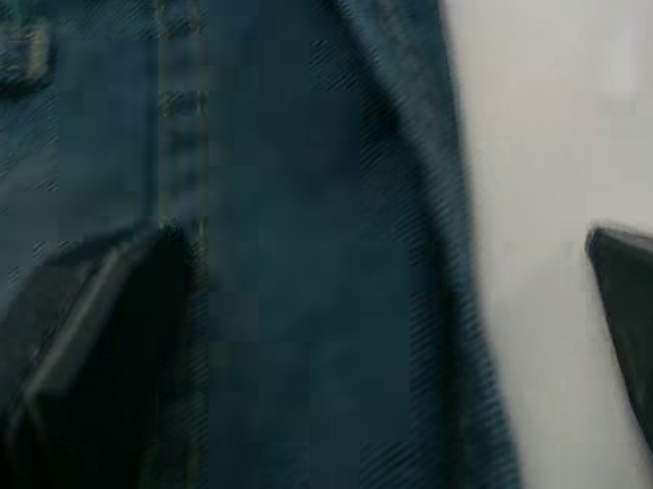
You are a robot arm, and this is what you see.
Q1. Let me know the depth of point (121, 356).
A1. Its depth is about 6.9 cm.

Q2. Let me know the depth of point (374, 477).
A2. Its depth is about 7.9 cm.

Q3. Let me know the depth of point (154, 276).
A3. Its depth is about 7.8 cm.

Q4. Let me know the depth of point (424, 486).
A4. Its depth is about 7.8 cm.

